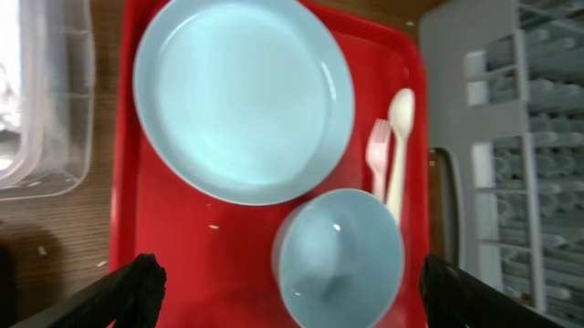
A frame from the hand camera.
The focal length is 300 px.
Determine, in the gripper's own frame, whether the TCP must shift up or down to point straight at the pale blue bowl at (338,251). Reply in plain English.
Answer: In the gripper's frame, the vertical direction toward the pale blue bowl at (338,251) is down.
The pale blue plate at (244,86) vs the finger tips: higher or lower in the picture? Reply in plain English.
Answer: In the picture, the pale blue plate at (244,86) appears higher than the finger tips.
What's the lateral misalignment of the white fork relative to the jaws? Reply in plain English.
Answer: The lateral shift required before the jaws line up with the white fork is 9 centimetres to the right.
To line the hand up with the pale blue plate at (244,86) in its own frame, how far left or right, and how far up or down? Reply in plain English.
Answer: The alignment correction needed for the pale blue plate at (244,86) in the gripper frame is 4 centimetres to the left and 2 centimetres up.
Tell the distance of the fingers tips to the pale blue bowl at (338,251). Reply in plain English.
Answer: Distance from the claw tips to the pale blue bowl at (338,251) is estimated at 20 centimetres.
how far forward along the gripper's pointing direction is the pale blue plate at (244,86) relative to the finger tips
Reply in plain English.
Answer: Only counting the approach direction, the pale blue plate at (244,86) is forward of the fingertip plane by 19 centimetres.
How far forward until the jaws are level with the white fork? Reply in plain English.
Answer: In the pointing direction, the distance still to close between the jaws and the white fork is 21 centimetres.
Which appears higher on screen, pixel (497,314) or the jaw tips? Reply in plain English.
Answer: The jaw tips are higher in the photo.
